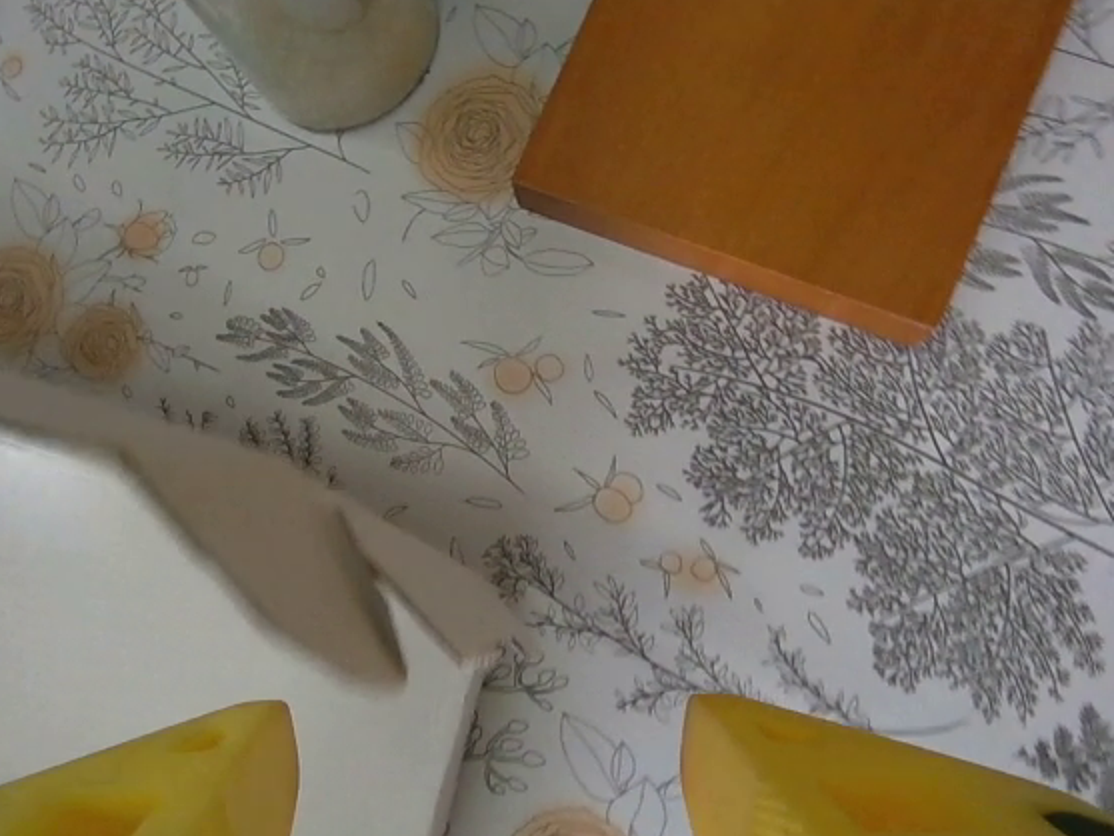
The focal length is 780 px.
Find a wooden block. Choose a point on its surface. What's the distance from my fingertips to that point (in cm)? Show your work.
Where the fingertips would meet: at (489, 735), depth ≈ 9.3 cm
Wooden block: at (783, 127), depth ≈ 20.9 cm
Forward = object depth − fingertip depth = 20.9 − 9.3 = 11.6 cm
Right of the fingertips ≈ 8.1 cm
Down from the fingertips ≈ -11.9 cm
Distance = √(forward² + right² + down²) = √(11.6² + 8.1² + (-11.9)²) = 18.5 cm
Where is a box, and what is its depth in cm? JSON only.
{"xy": [71, 629], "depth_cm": 25.0}
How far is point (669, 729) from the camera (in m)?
0.212
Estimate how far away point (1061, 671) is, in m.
0.196
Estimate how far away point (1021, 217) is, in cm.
21.2
